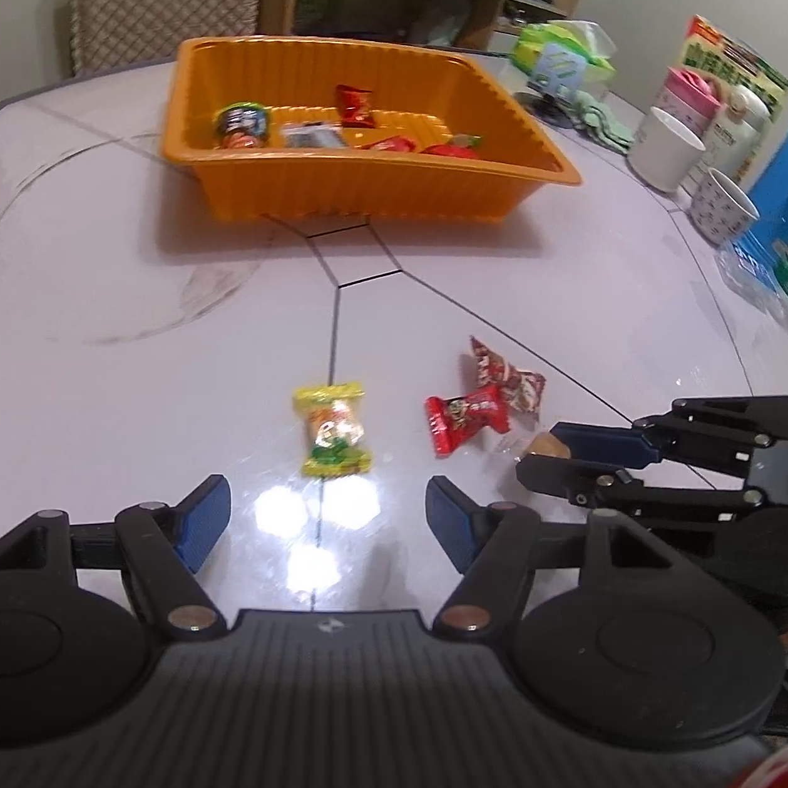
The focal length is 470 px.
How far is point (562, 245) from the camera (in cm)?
33.5
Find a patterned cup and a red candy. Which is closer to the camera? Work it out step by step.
Patterned cup: at (708, 209), depth ≈ 38.7 cm
Red candy: at (454, 419), depth ≈ 22.3 cm
Comparison: 22.3 < 38.7
Closer to the camera: red candy
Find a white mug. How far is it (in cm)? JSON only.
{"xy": [666, 148], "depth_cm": 39.2}
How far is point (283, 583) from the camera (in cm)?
18.4
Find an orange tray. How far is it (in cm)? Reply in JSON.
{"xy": [430, 97], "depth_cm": 39.3}
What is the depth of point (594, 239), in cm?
35.1
